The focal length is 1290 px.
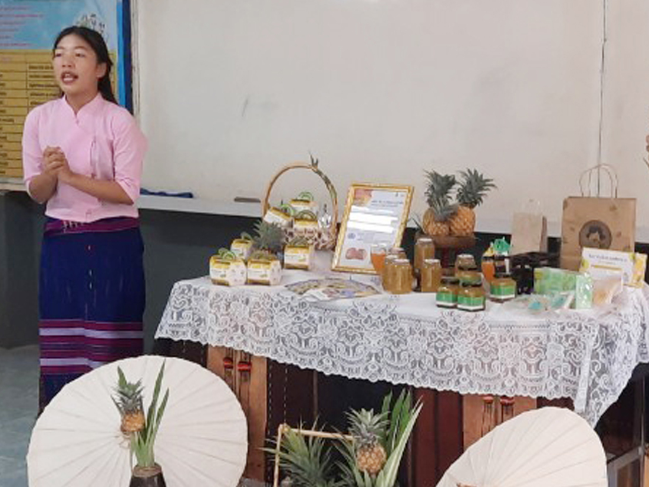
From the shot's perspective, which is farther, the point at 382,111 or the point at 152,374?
the point at 382,111

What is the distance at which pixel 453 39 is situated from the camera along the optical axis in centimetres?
620

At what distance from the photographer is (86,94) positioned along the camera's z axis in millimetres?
5104

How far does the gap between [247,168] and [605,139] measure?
2.04 meters

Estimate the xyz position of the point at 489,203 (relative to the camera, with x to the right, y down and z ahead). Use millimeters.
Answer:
(793, -192, 6158)

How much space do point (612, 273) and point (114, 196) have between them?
196 cm

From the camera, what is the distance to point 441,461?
13.8 ft

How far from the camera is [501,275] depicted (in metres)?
4.26

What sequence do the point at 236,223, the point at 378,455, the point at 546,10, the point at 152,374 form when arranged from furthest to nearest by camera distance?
1. the point at 236,223
2. the point at 546,10
3. the point at 152,374
4. the point at 378,455

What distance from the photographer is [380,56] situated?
6.43 metres

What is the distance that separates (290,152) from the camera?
22.3 ft

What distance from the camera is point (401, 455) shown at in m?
4.03

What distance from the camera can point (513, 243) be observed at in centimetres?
463

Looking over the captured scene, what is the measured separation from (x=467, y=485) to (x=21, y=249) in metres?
5.12

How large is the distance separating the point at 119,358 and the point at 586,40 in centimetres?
251

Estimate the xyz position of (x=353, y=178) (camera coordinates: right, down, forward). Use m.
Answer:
(0.15, -0.33, 6.59)

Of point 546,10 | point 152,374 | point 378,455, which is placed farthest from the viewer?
point 546,10

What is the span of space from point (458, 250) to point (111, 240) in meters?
1.43

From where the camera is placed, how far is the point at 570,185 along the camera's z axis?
5919 millimetres

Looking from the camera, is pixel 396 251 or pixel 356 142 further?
pixel 356 142

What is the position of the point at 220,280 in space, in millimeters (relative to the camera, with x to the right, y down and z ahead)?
(-371, 133, 4650)

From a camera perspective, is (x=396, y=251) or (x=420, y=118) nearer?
(x=396, y=251)

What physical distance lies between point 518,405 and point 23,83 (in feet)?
15.2
